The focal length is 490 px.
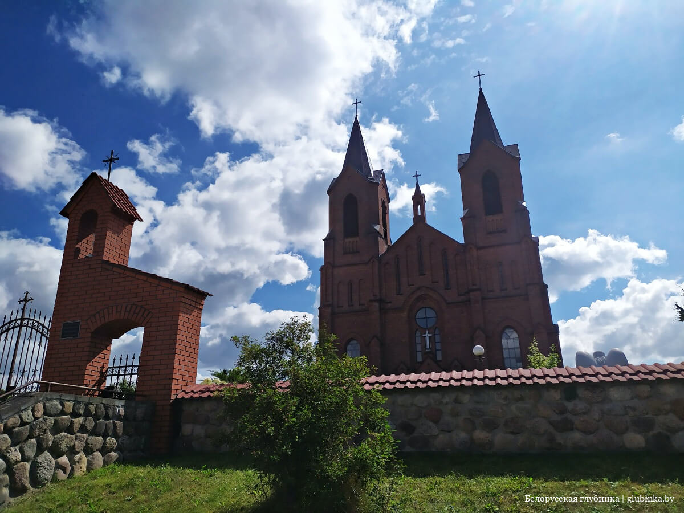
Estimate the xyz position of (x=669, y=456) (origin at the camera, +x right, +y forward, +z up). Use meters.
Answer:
(5.33, 7.93, -3.26)

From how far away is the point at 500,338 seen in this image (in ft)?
86.4

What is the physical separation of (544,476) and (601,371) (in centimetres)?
255

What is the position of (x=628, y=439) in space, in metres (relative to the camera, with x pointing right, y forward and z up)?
(4.89, 8.32, -3.13)

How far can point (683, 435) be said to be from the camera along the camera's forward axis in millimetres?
8125

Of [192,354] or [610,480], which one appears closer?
[610,480]

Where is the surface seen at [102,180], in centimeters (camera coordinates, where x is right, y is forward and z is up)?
(-625, 1272, 197)

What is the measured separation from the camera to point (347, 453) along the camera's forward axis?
6.52m

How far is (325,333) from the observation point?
320 inches

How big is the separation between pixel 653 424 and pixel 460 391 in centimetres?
320

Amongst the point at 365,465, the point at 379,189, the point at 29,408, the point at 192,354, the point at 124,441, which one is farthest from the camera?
the point at 379,189

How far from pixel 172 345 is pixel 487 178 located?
24.8 metres

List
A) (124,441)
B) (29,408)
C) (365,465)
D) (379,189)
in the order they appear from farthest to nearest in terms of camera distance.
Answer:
(379,189)
(124,441)
(29,408)
(365,465)

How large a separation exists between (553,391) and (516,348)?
1814 centimetres

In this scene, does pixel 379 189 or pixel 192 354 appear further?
pixel 379 189

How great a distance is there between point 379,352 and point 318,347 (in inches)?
814

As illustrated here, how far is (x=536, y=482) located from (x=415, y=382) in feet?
9.60

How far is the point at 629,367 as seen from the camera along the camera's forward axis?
893 centimetres

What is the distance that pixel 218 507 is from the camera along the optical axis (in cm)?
728

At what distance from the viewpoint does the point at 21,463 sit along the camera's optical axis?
24.5ft

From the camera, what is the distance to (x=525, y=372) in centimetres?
937

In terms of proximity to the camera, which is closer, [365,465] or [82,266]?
[365,465]

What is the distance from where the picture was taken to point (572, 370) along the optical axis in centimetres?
917
